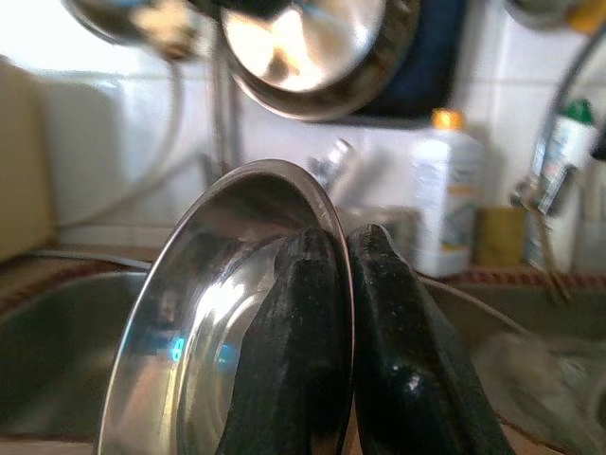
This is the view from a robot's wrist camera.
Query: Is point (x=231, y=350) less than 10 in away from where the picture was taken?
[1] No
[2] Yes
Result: [2] Yes
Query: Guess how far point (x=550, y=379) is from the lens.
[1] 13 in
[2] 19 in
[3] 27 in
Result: [2] 19 in
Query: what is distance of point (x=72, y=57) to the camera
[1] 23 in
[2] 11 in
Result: [1] 23 in
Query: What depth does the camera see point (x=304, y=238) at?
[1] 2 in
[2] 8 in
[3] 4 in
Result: [3] 4 in
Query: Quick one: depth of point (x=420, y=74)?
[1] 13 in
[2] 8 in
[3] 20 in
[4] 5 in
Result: [3] 20 in
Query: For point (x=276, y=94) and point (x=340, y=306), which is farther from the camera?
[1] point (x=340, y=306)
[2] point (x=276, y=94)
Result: [2] point (x=276, y=94)
